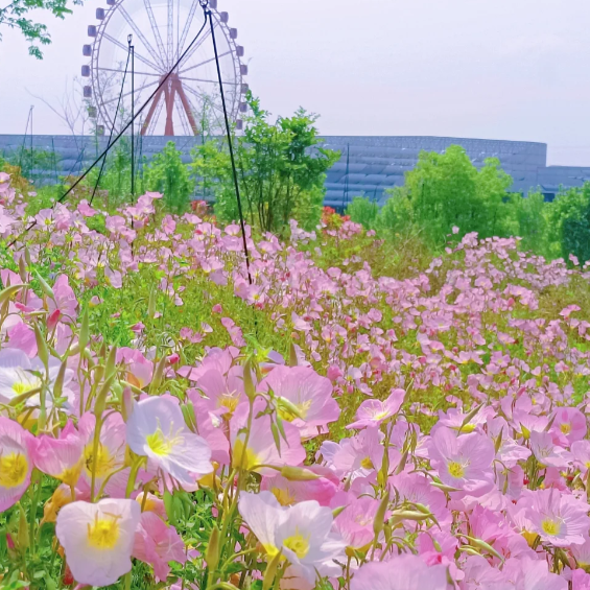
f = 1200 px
* **real length of the evening primrose flower at (x=295, y=533):** 60 mm
